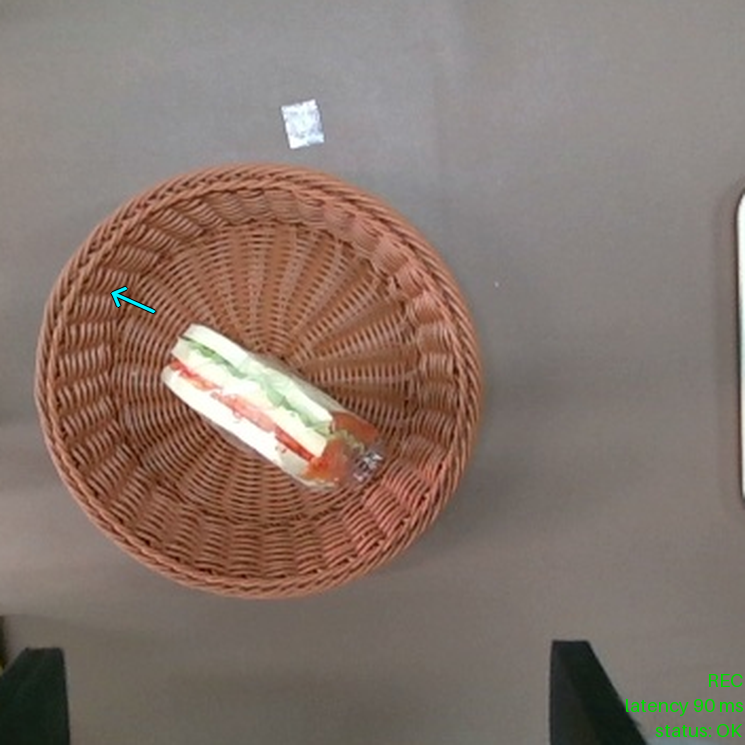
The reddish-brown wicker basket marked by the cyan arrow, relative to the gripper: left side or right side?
Left
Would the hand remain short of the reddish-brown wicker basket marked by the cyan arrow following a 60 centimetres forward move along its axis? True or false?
False
